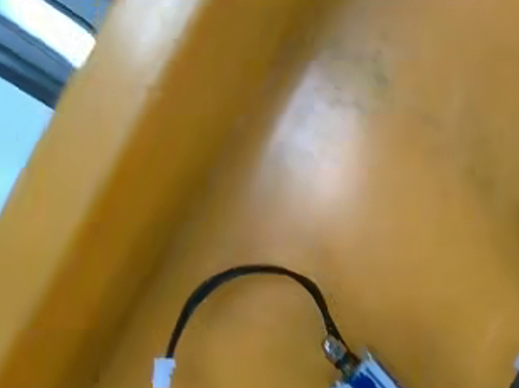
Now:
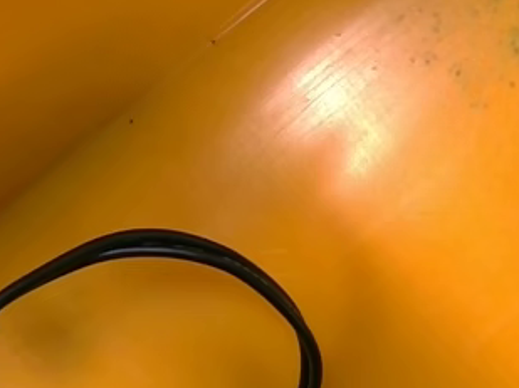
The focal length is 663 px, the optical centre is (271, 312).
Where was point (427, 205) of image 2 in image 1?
[369, 171]
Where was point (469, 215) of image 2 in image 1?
[391, 167]
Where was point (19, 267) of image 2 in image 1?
[183, 287]
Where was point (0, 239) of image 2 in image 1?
[169, 277]
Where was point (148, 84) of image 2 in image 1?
[212, 172]
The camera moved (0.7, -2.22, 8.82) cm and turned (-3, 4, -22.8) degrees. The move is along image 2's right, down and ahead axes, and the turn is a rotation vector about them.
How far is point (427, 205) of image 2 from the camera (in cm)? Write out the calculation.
Match in image 1: (369, 171)
Lens distortion: small
With the camera's turn undone = (369, 171) rotated by (3, -4, 22.8) degrees = (378, 177)
Parallax in x = 378 - 427 = -49 px
Pixels from centre = 378 - 271 = 107 px
Depth = (focal length * move right - pixels from centre * move ahead) / parallax = (663 * 0.7 - 107 * 8.82) / (-49) = (464.1 - 943.74) / (-49) = -479.64 / (-49) = 9.8 cm
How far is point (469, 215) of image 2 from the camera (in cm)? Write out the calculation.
Match in image 1: (391, 167)
Lens distortion: small
With the camera's turn undone = (391, 167) rotated by (3, -4, 22.8) degrees = (399, 182)
Parallax in x = 399 - 469 = -70 px
Pixels from centre = 399 - 271 = 128 px
Depth = (focal length * move right - pixels from centre * move ahead) / parallax = (663 * 0.7 - 128 * 8.82) / (-70) = (464.1 - 1128.96) / (-70) = -664.86 / (-70) = 9.5 cm
